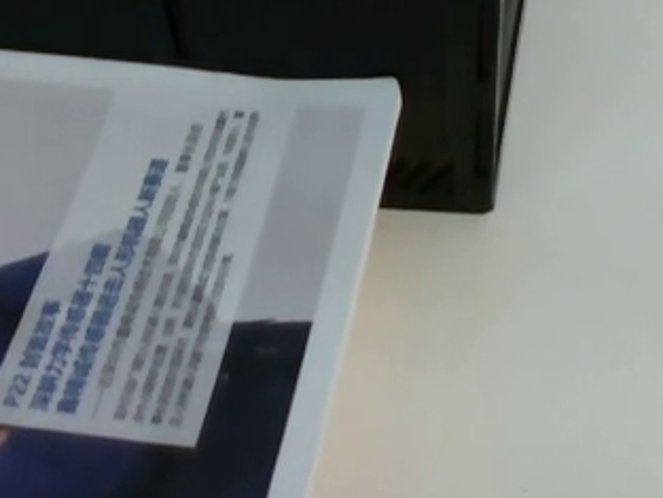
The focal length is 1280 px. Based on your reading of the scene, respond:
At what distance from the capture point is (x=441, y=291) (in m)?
0.362

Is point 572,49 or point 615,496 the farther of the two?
point 572,49

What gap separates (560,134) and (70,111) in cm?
14.9

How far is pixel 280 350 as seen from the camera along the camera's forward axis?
0.963ft

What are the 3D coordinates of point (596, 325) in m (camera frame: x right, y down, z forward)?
(0.073, 0.021, 0.350)

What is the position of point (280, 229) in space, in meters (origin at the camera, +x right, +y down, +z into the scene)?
(-0.013, -0.005, 0.318)

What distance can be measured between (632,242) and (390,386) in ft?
0.279

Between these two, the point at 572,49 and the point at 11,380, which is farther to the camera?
the point at 572,49

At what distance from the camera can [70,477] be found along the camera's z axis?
0.275 meters

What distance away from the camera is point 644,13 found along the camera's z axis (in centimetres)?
43.5

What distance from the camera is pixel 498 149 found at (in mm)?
378

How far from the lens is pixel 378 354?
349 mm

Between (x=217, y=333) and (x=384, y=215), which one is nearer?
(x=217, y=333)

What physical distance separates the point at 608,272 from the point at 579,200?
0.029m

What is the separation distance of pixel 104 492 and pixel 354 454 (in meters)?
0.078

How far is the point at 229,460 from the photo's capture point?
27.5cm

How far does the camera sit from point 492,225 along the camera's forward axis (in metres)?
0.377

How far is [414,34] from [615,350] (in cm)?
9.9

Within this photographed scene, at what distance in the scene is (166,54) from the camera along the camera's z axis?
35.2 centimetres

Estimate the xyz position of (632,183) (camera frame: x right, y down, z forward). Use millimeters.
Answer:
(90, -20, 385)

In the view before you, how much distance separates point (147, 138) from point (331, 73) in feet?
0.169
